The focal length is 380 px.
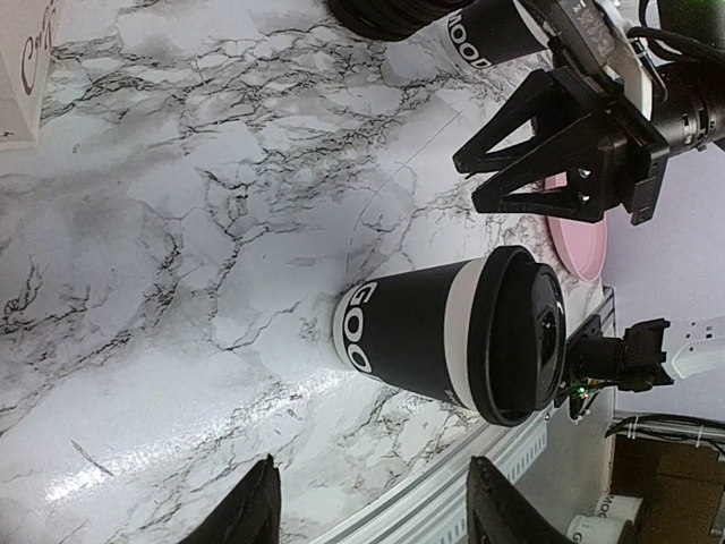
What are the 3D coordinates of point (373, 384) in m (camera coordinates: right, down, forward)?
(0.002, 0.074, 0.262)

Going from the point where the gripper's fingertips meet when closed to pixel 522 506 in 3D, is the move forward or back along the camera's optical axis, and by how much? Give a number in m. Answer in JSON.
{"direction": "back", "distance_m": 0.027}

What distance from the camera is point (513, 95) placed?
19.6 cm

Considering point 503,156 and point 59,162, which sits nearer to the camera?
point 59,162

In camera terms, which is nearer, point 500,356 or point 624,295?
point 500,356

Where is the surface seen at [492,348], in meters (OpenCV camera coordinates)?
(0.051, 0.029, 0.153)

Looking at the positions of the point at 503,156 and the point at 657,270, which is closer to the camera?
the point at 503,156

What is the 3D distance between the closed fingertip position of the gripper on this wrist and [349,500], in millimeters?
186

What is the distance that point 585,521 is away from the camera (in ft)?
1.733

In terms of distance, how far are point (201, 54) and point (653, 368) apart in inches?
21.39

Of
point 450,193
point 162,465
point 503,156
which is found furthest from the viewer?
point 450,193

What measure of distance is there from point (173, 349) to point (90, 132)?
0.125 meters

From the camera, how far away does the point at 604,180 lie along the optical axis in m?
0.164

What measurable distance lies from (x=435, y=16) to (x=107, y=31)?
0.710 feet

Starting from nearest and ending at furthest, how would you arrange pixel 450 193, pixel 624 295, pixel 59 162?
pixel 59 162 → pixel 450 193 → pixel 624 295

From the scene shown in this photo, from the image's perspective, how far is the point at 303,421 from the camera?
0.227 meters

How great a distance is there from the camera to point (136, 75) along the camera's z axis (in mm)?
166

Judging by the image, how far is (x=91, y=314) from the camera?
155mm

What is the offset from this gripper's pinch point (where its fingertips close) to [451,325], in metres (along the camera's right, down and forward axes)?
(0.034, -0.033, 0.070)

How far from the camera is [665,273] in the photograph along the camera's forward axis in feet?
1.796

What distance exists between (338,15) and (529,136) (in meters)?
0.281

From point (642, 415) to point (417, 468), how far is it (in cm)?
62.3

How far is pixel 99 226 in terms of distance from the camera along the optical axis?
0.158 metres

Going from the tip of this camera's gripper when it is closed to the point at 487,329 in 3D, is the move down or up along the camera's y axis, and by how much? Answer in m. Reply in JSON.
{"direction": "up", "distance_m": 0.033}

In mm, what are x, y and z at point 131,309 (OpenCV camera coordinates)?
(-121, 15, 168)

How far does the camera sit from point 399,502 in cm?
27.6

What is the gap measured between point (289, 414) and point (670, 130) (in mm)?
278
